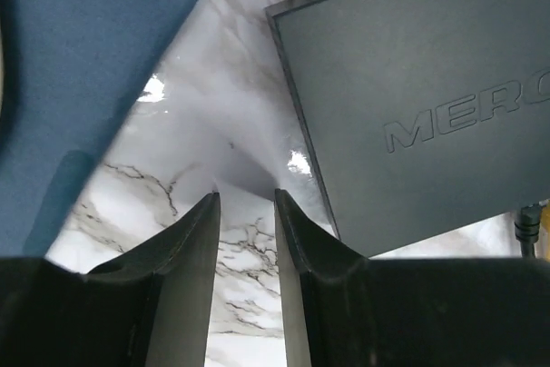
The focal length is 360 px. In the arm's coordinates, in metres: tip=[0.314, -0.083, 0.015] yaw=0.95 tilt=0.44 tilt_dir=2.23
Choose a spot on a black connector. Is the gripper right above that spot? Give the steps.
Black connector: pixel (526, 223)
Going straight down, the gripper lands at: (246, 193)
Gap right in the picture ≈ 0.125 m
Gap up in the picture ≈ -0.016 m
Picture right, in the arm's axes = (cos(yaw), sin(yaw)) = (cos(0.95), sin(0.95)) = (0.582, 0.813)
Picture up, in the arm's axes = (-sin(yaw), cos(yaw)) = (-0.813, 0.582)
Move = gap right × picture right + gap up × picture up = 0.125 × (0.582, 0.813) + (-0.016) × (-0.813, 0.582) = (0.086, 0.092) m
Target = tip + move = (0.314, -0.083) + (0.086, 0.092) = (0.400, 0.009) m
Distance to move = √(0.086² + 0.092²) = 0.126 m
Lined up (within 0.02 m)? 0.126 ≥ 0.02, so no
